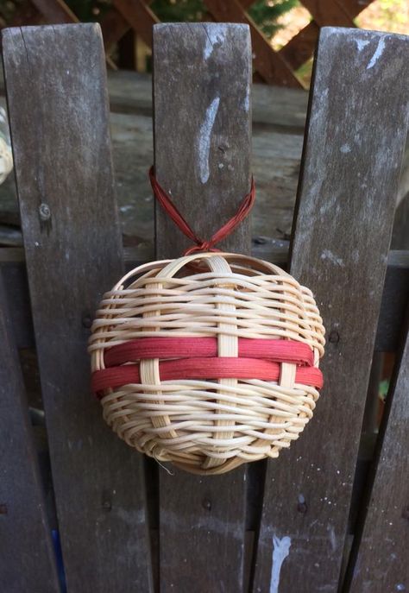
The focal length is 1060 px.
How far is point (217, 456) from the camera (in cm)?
58.8
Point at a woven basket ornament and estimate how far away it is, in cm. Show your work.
Pixel: (208, 360)
Opposite edges: (91, 357), (317, 360)
Span in pixels = sqrt((317 - 91)**2 + (360 - 357)**2) = 226 px
True span ~ 12.5 cm
Depth = focal length * true span / span in pixels = 1060 * 12.5 / 226 = 58.6 cm
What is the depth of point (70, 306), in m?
0.737
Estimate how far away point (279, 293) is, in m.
0.603
